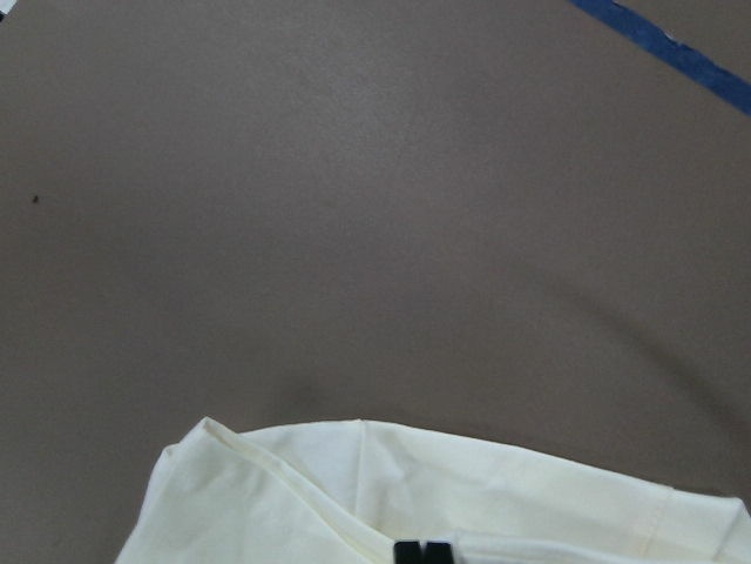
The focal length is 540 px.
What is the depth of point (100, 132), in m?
0.258
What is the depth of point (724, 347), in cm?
19.6
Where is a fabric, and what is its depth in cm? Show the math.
Location: (322, 492)
Edge pixels: (147, 491), (683, 491)
Size in the image = 683 - 147 = 536 px
Real size: about 20.4 cm
Distance from the camera = focal length * real size / size in the image = 540 * 20.4 / 536 = 20.6 cm
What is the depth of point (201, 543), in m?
0.218
